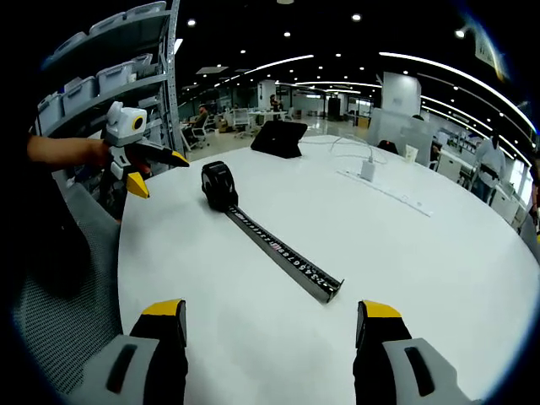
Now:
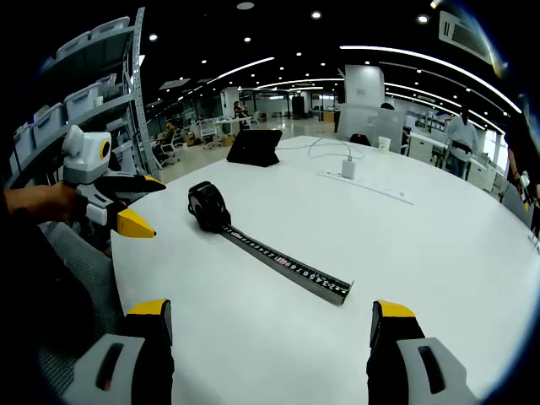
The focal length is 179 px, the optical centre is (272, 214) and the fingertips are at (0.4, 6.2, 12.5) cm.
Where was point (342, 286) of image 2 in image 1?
[331, 283]
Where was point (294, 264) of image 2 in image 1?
[287, 252]
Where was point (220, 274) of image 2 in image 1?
[215, 250]
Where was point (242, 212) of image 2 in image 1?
[252, 197]
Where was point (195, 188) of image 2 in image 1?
[208, 166]
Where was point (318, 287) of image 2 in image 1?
[306, 279]
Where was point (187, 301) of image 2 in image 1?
[182, 277]
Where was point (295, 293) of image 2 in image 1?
[284, 283]
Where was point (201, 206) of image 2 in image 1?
[210, 183]
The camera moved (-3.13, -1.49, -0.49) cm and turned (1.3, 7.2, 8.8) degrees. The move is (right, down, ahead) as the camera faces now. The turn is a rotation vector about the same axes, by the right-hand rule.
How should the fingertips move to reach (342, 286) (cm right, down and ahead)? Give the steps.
In image 1: (331, 283)
Lens distortion: too large to triangulate
Depth by eye: about 19.5 cm
Right of the camera: about 8.7 cm
Down from the camera: about 8.9 cm
Offset = (right, down, depth) - fingertips = (8.7, 8.9, 19.5) - (0.4, 6.2, 12.5) = (8.3, 2.7, 7.0) cm
Between the fingers? no
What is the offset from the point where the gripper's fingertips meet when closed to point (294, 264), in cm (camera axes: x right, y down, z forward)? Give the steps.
In image 1: (287, 252)
Lens distortion: small
Without the rotation = (287, 252) rotated by (-1.3, -7.2, -8.8) degrees = (271, 255)
Disparity in x = 271 - 294 = -23 px
Pixels from centre = 271 - 272 = -1 px
Depth = (focal length * move right - pixels from centre * move ahead) / disparity = (179 * (-3.13) - (-1) * (-0.49)) / (-23) = (-560.27 - 0.49) / (-23) = -560.76 / (-23) = 24.4 cm
Right of the camera: about 3.1 cm
Down from the camera: about 7.0 cm
Offset = (right, down, depth) - fingertips = (3.1, 7.0, 24.4) - (0.4, 6.2, 12.5) = (2.7, 0.8, 11.9) cm
Between the fingers? no
